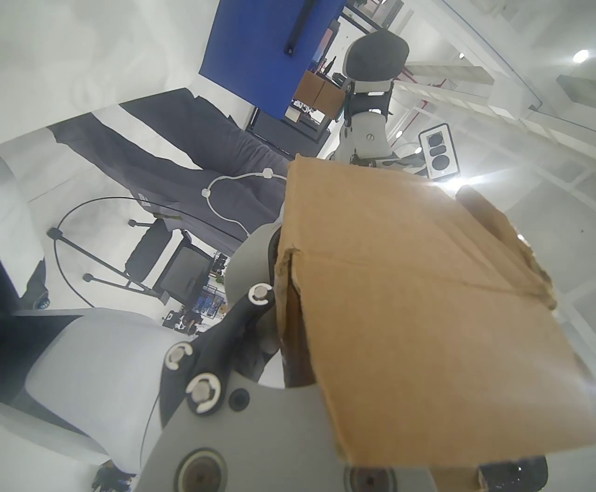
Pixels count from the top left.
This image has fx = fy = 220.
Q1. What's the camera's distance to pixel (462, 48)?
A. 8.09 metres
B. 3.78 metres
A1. B. 3.78 metres

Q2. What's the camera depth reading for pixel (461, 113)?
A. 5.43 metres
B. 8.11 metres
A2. A. 5.43 metres

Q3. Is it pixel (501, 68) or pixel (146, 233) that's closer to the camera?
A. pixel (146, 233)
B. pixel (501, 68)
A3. A. pixel (146, 233)

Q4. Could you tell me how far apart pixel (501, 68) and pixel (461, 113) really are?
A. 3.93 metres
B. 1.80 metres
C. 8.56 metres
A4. B. 1.80 metres

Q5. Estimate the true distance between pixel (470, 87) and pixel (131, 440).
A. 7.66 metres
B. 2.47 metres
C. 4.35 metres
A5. A. 7.66 metres

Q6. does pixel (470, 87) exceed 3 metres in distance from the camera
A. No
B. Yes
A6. B. Yes

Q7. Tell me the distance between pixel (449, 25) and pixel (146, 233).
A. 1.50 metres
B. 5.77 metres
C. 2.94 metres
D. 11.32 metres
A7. B. 5.77 metres

